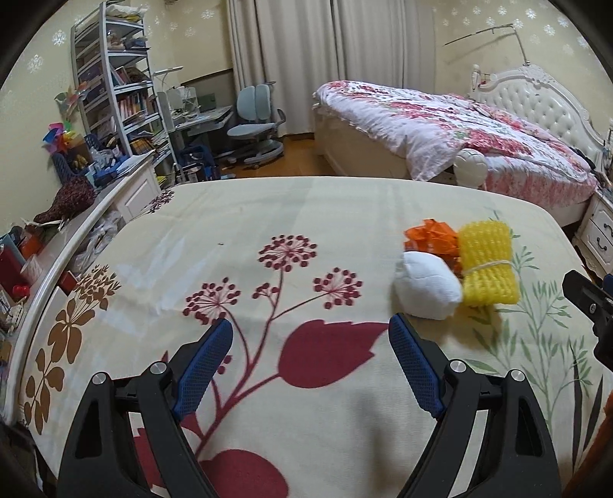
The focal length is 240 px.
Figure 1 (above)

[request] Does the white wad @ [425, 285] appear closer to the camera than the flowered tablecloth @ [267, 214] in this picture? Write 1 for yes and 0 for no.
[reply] 1
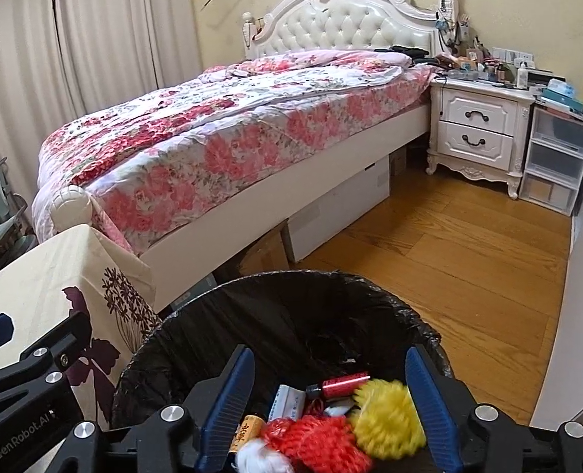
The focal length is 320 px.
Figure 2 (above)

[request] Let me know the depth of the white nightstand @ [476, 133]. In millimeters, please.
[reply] The camera is 1337 mm from the white nightstand @ [476, 133].
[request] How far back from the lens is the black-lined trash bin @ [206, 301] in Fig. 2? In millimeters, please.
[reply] 299 mm.
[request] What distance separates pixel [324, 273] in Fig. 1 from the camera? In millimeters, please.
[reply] Pixel [324, 273] in Fig. 1 sits about 206 mm away.
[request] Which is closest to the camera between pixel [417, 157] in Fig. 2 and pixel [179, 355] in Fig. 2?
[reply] Pixel [179, 355] in Fig. 2 is in front.
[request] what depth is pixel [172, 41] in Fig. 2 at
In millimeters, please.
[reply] Its depth is about 2562 mm.
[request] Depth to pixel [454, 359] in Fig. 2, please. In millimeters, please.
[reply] That's 746 mm.
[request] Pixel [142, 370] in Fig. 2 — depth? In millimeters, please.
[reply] Estimated at 245 mm.
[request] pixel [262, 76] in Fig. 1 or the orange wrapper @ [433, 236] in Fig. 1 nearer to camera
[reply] The nearer one is the orange wrapper @ [433, 236] in Fig. 1.
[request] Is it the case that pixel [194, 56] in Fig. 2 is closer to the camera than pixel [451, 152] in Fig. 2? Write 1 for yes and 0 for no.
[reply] 0
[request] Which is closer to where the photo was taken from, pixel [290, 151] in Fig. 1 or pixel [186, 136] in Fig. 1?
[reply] Pixel [186, 136] in Fig. 1 is in front.
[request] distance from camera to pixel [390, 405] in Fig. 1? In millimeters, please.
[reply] About 119 mm.
